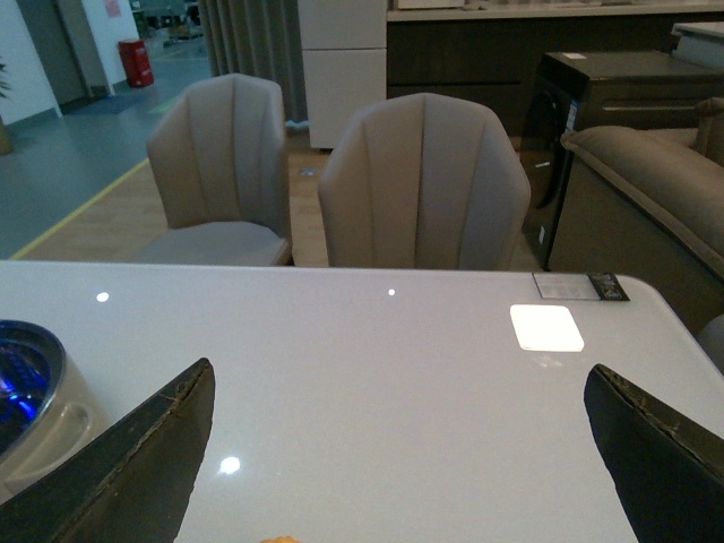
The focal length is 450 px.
**Question:** Depth of the point at (x=640, y=421) from the viewer?
a) 150 millimetres
b) 45 millimetres
c) 82 millimetres
d) 25 millimetres
**Answer:** c) 82 millimetres

**Question:** How distant is the point at (x=406, y=476) from the point at (x=324, y=178)?
a) 3008 millimetres
b) 646 millimetres
c) 1394 millimetres
**Answer:** b) 646 millimetres

**Question:** Is the point at (x=406, y=476) at less than 790 millimetres from the camera?
a) Yes
b) No
**Answer:** a) Yes

